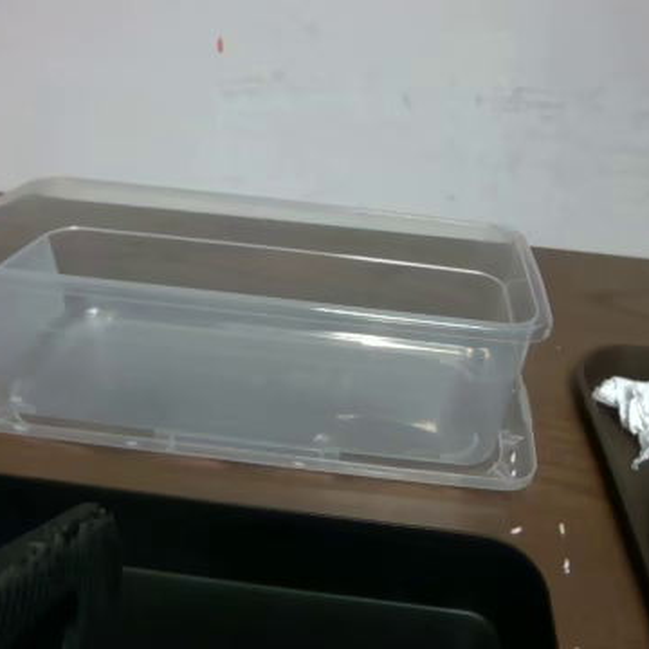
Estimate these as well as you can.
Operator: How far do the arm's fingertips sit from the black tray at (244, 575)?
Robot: 7.6 inches
